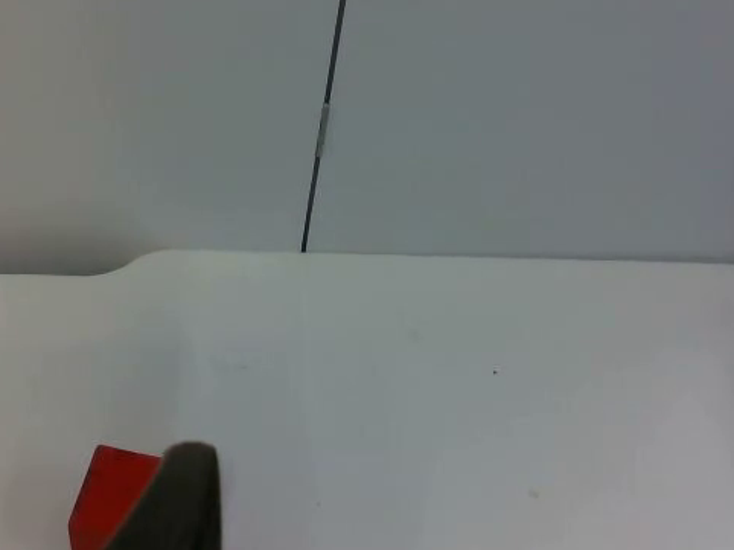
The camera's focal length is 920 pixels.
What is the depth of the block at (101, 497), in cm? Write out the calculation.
Physical size ≈ 6.2 cm
Edges: (70, 548), (131, 452)
Size in pixels = √((131 - 70)² + (548 - 452)²) = 114 px
Depth = focal length × physical size / size in pixels = 920 × 6.2 / 114 = 50.0 cm
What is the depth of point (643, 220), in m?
0.729
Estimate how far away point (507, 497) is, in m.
0.589
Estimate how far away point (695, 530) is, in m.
0.582
